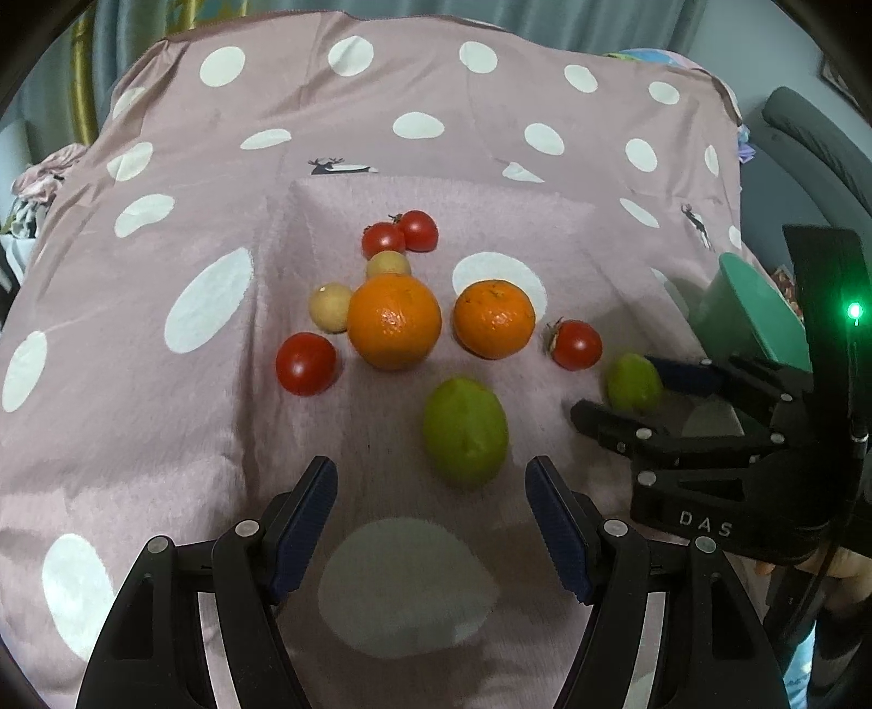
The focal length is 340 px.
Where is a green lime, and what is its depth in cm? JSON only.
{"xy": [466, 431], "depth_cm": 12.5}
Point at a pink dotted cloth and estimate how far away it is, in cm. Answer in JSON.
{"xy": [218, 382], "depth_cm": 11.9}
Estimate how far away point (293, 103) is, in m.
0.32
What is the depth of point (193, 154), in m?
0.27
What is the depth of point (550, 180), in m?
0.34
